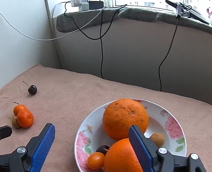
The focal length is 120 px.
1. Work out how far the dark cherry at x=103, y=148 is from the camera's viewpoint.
16.2 cm
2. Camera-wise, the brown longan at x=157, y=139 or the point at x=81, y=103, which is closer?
the brown longan at x=157, y=139
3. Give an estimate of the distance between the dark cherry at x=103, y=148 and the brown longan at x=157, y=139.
8.6 cm
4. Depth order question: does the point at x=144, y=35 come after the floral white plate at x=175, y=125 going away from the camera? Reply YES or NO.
YES
